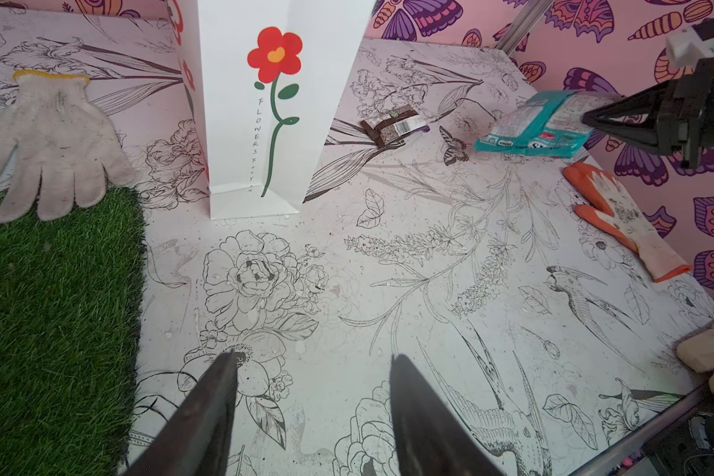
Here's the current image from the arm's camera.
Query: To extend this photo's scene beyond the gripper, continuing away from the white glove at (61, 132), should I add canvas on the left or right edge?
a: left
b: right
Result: b
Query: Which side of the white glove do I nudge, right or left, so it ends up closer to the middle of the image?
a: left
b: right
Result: a
